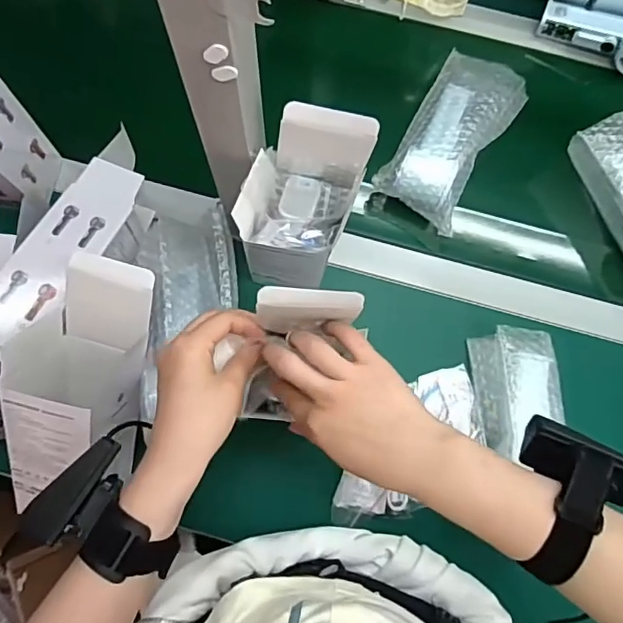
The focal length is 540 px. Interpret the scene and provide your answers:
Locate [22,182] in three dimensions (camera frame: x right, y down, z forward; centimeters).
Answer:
(-29.3, -13.2, 53.6)

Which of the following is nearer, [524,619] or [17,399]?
[17,399]

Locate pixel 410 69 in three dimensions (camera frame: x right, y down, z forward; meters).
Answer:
(0.146, -0.363, 0.785)

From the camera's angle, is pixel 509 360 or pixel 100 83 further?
pixel 100 83

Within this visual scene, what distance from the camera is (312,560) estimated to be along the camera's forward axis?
469mm

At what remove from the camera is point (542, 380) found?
1.749 feet

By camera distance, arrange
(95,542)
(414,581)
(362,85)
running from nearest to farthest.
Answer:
(95,542) → (414,581) → (362,85)

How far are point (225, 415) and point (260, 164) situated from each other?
0.189 metres

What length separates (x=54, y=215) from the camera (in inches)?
18.54

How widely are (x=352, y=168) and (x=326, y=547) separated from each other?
12.82 inches

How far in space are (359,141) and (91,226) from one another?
244mm

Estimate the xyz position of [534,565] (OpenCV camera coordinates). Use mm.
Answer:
(131, 148, 330)

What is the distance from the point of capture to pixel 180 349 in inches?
13.86

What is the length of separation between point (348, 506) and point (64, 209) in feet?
1.261

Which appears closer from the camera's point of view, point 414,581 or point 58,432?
point 58,432

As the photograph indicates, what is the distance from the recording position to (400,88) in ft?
2.669

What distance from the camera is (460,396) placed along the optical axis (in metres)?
0.561

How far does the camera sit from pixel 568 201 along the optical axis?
68.8 cm

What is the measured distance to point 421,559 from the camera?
1.606ft

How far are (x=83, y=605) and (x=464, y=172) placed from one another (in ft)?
1.674

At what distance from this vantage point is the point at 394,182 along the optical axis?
1.890ft

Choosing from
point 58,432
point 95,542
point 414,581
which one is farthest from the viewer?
point 414,581

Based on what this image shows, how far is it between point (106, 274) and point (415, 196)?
0.330 m
